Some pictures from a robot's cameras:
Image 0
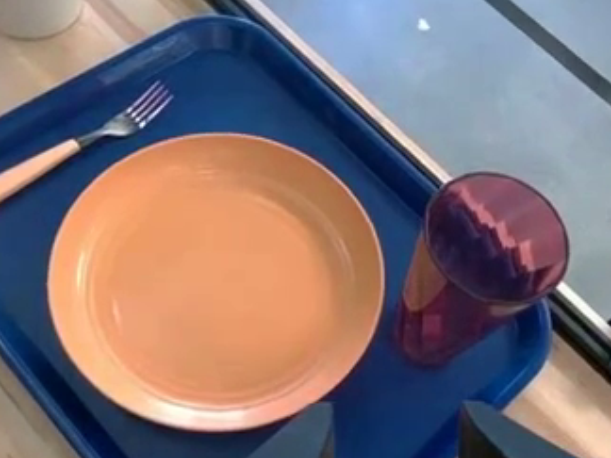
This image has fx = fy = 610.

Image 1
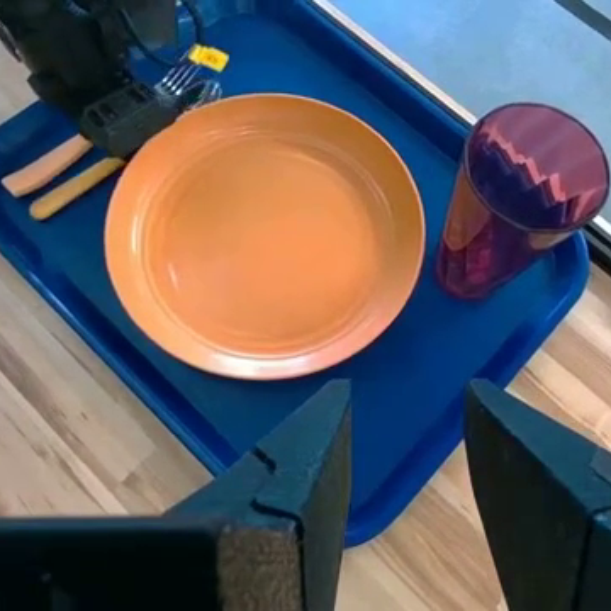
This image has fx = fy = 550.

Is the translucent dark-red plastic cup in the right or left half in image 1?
right

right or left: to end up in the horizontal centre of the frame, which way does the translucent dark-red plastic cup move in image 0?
left

